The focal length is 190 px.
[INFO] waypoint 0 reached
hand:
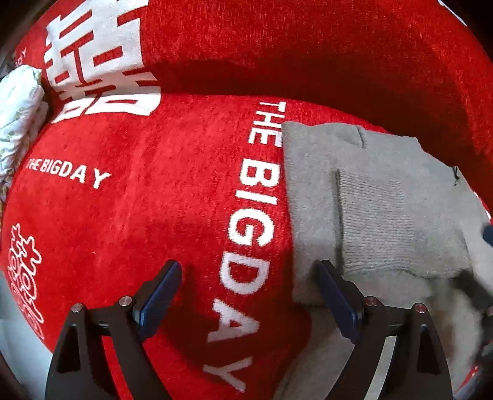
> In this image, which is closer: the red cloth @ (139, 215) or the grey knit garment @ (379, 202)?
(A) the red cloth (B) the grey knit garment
B
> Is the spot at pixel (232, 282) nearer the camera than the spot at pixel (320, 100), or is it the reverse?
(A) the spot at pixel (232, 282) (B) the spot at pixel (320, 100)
A
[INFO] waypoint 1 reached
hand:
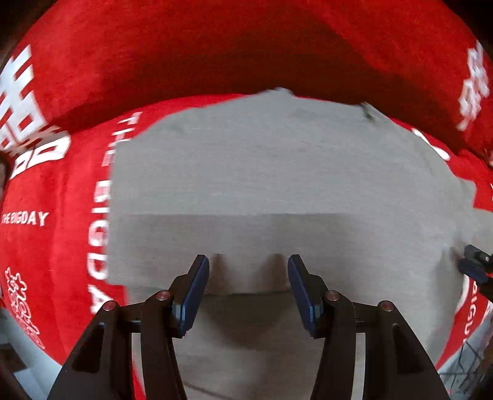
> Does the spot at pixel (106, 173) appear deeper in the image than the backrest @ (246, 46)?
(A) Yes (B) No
A
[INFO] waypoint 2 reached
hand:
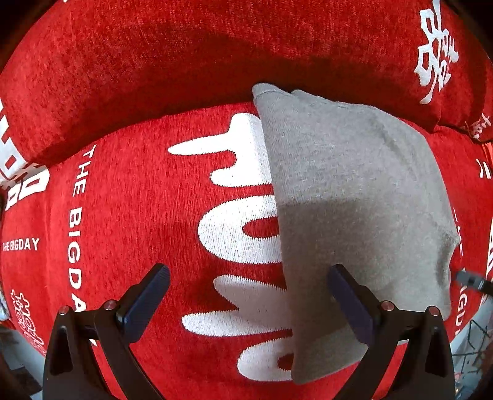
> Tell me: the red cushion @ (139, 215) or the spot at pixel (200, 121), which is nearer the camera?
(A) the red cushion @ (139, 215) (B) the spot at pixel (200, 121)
A
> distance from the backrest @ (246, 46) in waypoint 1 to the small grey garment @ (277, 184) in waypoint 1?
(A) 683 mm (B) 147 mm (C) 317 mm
B
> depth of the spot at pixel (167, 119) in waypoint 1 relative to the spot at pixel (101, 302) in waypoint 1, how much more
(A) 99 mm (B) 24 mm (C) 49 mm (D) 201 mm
C
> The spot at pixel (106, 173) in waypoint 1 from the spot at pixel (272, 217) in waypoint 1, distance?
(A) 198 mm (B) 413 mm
A
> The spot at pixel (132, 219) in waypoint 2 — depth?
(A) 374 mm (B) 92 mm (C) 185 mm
C
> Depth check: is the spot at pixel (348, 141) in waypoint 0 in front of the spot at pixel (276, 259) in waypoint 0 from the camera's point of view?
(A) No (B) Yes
A
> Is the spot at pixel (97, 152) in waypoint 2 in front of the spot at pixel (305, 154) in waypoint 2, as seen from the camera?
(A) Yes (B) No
B
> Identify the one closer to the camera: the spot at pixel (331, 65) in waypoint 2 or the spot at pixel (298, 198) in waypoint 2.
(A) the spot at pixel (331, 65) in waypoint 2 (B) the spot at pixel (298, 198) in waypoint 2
B
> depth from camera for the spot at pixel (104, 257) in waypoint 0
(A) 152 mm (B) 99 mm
A
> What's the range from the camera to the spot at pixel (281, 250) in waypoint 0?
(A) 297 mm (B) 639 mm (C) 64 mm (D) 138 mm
D
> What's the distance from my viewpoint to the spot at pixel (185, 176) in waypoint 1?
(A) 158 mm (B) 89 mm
A
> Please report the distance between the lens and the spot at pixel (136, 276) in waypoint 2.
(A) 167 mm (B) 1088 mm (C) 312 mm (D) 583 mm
A
